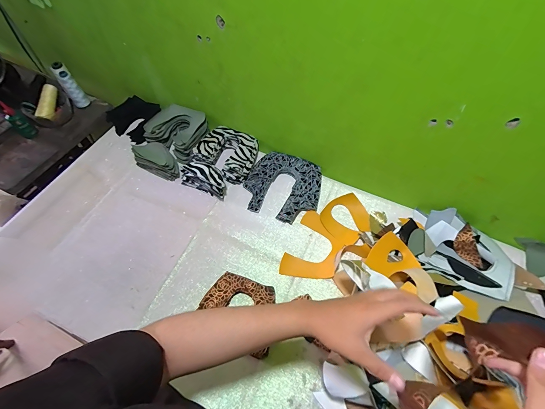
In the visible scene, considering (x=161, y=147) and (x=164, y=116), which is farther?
(x=164, y=116)

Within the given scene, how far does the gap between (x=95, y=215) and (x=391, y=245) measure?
723 millimetres

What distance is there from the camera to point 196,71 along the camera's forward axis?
0.683 metres

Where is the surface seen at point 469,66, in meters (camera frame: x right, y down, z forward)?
(0.304, -0.212, 0.424)

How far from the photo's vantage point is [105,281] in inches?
24.74

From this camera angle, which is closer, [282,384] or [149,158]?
[282,384]

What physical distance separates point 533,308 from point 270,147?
697 mm

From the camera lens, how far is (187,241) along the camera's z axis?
67.1 centimetres

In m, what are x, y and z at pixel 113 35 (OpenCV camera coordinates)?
(-0.484, -0.514, 0.830)

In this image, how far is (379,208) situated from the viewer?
2.342ft

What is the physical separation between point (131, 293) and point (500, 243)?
86.0cm

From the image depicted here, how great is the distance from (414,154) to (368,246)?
0.741 feet

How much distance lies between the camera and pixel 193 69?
68.1cm

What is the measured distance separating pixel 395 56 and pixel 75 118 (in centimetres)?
97.6

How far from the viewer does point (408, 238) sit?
0.643m

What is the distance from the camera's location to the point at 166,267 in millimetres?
642

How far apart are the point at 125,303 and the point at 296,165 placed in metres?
0.524

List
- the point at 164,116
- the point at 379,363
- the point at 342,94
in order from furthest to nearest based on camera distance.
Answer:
the point at 164,116 > the point at 342,94 > the point at 379,363

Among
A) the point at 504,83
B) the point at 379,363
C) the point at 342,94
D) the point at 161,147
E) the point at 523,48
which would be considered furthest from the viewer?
the point at 161,147

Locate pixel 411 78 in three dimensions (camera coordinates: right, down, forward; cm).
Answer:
(24.2, -22.0, 48.0)

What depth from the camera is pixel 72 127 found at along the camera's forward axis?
91.2cm

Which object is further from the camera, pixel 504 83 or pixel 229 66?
pixel 229 66

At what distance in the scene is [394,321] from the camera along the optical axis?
0.481m
